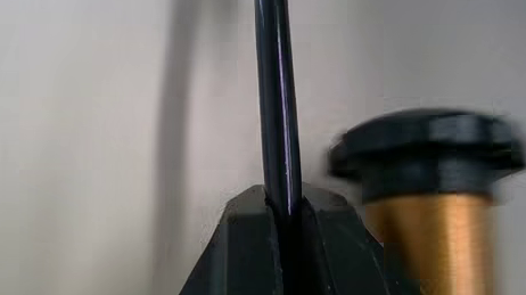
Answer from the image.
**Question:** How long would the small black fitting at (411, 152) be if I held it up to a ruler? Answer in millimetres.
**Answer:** Looks like 45 millimetres.

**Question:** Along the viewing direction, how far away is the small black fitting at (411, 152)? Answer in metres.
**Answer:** The camera is 0.101 metres from the small black fitting at (411, 152).

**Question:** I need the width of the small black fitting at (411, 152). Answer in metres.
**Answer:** Just about 0.019 metres.

